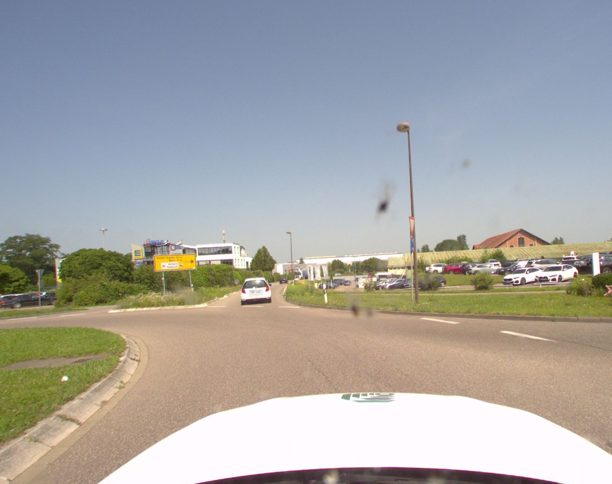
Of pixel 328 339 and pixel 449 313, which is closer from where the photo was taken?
pixel 328 339

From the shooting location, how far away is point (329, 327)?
30.4 ft

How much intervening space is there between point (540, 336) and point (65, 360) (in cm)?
940

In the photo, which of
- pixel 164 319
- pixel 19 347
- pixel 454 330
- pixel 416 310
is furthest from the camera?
pixel 164 319

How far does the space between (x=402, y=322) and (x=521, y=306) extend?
4.51 metres

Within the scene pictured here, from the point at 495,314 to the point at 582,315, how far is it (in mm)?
2184

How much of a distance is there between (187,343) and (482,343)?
22.6 ft

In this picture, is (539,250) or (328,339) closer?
(328,339)

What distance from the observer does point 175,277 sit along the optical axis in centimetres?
4046

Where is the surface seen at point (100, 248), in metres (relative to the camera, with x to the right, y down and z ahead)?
(-20.57, 0.89, 37.86)

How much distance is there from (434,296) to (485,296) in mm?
3946

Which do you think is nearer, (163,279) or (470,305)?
(470,305)

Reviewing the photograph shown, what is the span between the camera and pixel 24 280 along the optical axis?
44.1 m

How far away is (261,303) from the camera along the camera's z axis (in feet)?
66.3

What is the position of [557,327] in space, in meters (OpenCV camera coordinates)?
(6.11, 2.02, 6.84)

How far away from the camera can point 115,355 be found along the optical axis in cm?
684

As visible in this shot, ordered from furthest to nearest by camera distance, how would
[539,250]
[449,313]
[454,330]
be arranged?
[539,250], [449,313], [454,330]

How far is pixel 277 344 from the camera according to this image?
24.3ft

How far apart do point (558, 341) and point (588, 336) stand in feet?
2.77

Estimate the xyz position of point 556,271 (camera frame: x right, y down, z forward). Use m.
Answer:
(20.54, 2.24, 23.42)

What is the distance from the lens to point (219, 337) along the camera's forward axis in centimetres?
904

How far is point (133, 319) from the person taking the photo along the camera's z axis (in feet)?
53.7

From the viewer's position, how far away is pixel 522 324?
7.45 metres
